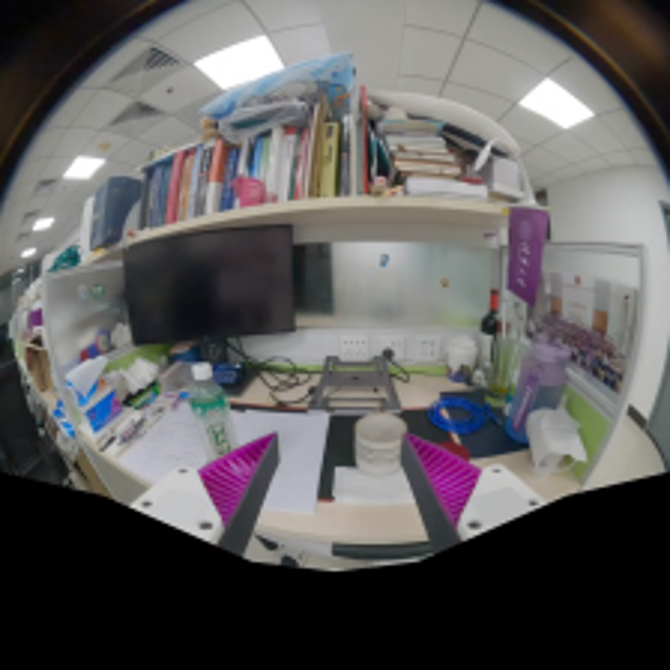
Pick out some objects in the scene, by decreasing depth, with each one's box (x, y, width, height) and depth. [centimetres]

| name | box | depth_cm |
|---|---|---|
| black computer monitor | [123, 224, 173, 120] | 69.2 |
| book | [218, 147, 24, 62] | 57.6 |
| blue coiled cable | [428, 398, 74, 36] | 54.3 |
| book | [203, 138, 24, 77] | 54.2 |
| white paper sheet | [233, 410, 96, 104] | 52.1 |
| book | [320, 123, 21, 74] | 49.9 |
| book | [266, 126, 18, 77] | 49.8 |
| white paper sheet | [120, 404, 89, 78] | 46.5 |
| black desk mat | [317, 392, 209, 108] | 44.2 |
| white ceramic cup | [356, 413, 51, 63] | 39.5 |
| purple pennant | [508, 206, 42, 99] | 38.2 |
| white paper sheet | [332, 467, 81, 38] | 37.8 |
| purple water bottle | [505, 344, 63, 99] | 36.4 |
| clear plastic bottle | [188, 362, 48, 96] | 33.7 |

